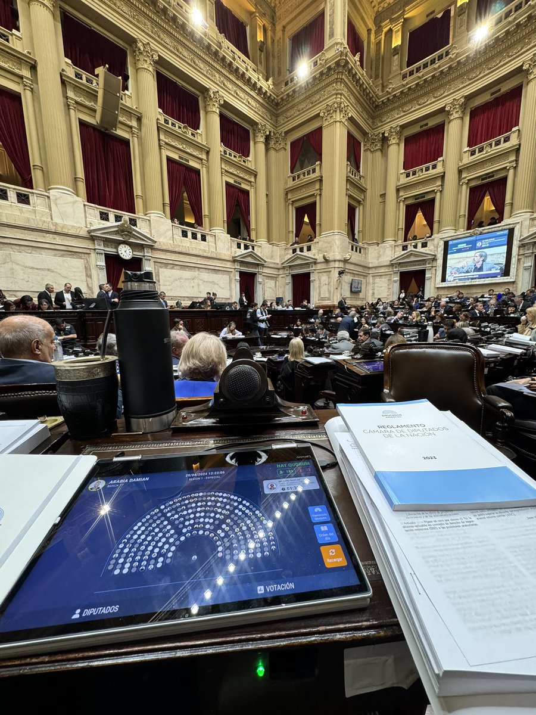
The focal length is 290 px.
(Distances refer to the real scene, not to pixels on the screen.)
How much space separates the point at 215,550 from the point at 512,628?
0.36 meters

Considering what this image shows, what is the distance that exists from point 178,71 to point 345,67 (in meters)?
6.33

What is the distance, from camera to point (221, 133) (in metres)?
11.5

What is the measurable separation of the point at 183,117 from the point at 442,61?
411 inches

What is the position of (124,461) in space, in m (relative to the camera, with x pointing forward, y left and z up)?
(0.60, 0.30, -0.21)

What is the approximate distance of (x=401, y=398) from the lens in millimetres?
1810

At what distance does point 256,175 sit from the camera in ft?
41.7

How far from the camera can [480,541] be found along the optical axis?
0.41m

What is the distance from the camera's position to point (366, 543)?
46 centimetres

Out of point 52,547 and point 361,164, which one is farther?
point 361,164

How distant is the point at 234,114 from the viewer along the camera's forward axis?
11.7 metres

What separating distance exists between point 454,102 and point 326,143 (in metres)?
5.07

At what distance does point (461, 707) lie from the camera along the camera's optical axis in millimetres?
286

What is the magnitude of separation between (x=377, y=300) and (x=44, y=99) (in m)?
12.7

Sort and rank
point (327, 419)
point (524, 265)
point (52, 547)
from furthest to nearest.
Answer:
point (524, 265), point (327, 419), point (52, 547)

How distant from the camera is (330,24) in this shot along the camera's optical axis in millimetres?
11273

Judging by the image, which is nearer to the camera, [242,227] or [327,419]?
[327,419]

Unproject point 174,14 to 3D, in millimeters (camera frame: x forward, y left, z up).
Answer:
(9039, 2901, 10688)

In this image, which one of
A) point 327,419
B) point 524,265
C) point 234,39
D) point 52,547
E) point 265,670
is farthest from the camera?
point 234,39

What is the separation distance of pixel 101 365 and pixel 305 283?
1296cm

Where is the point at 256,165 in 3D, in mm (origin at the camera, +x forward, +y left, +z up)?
(12727, 509, 8392)

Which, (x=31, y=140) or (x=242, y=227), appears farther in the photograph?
(x=242, y=227)

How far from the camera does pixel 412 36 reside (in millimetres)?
12867
